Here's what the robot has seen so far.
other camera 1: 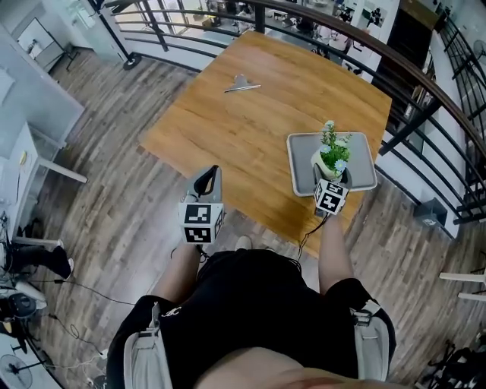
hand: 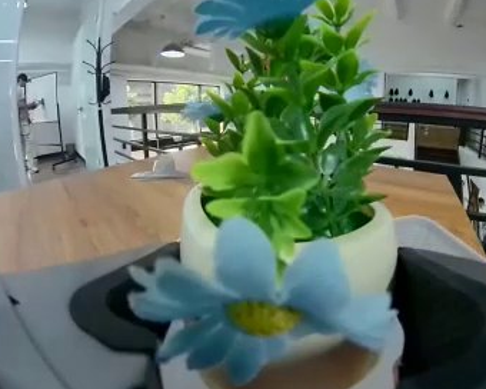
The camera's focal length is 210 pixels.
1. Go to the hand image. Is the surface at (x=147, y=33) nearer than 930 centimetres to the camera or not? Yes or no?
Yes.
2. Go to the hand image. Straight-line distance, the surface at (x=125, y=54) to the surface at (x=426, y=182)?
About 645.0 centimetres.
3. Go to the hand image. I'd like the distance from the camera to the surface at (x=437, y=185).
About 46.1 centimetres.
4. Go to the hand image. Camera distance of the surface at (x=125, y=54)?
About 462.7 centimetres.
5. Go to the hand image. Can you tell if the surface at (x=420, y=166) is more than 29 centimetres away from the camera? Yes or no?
Yes.
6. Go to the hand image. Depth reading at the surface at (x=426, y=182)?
About 49.3 centimetres.
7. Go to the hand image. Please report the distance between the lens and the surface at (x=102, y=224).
About 41.8 centimetres.
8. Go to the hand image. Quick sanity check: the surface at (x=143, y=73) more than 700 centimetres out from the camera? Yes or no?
No.
